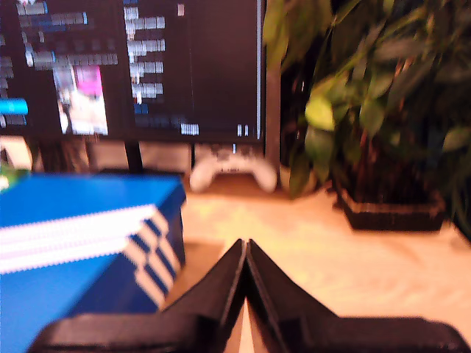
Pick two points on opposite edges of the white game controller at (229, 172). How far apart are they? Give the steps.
Real span: about 15.1 cm
Edges: (191, 172), (276, 172)
Span in pixels = 276 - 191 = 85 px
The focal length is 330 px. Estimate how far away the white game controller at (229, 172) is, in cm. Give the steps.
Distance from the camera = focal length * real span / span in pixels = 330 * 15.1 / 85 = 58.6 cm
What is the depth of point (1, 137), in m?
0.574
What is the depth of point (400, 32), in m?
0.375
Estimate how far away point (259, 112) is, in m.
0.457
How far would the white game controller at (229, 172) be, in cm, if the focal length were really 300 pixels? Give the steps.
Distance from the camera = focal length * real span / span in pixels = 300 * 15.1 / 85 = 53.3 cm
